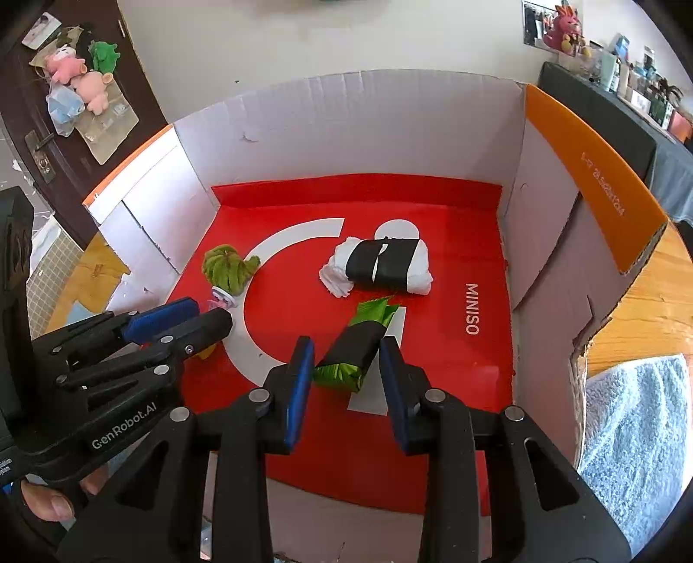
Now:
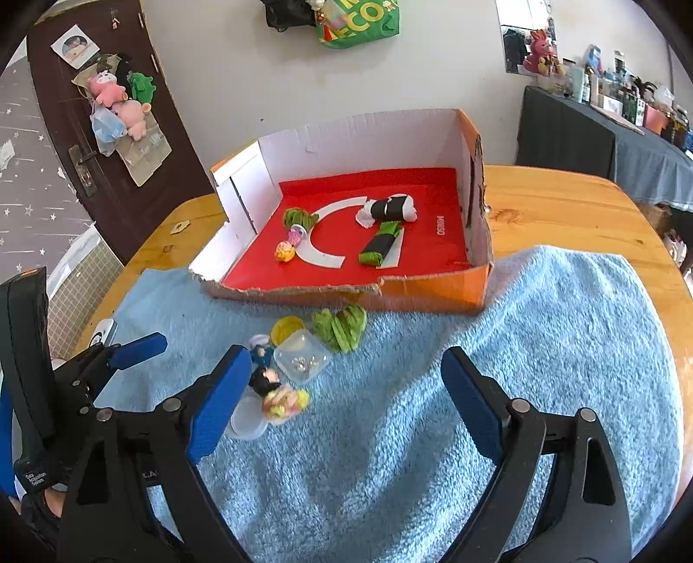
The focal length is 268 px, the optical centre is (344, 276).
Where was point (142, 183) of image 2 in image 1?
[105, 160]
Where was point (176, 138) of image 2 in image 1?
[143, 106]
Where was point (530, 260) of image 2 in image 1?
[602, 417]
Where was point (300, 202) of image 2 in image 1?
[242, 222]
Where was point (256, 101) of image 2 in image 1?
[229, 60]
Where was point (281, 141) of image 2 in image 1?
[206, 125]
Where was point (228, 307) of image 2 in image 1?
hidden
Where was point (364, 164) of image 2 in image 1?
[340, 162]
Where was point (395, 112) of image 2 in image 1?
[405, 72]
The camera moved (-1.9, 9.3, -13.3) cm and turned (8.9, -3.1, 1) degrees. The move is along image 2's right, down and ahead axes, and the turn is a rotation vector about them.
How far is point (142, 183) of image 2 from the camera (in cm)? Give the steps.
In image 1: (105, 160)
Lens distortion: too large to triangulate
Estimated depth ~ 100.6 cm
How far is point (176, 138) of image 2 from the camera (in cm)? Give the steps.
In image 1: (143, 106)
Lens distortion: too large to triangulate
Estimated depth ~ 118.7 cm
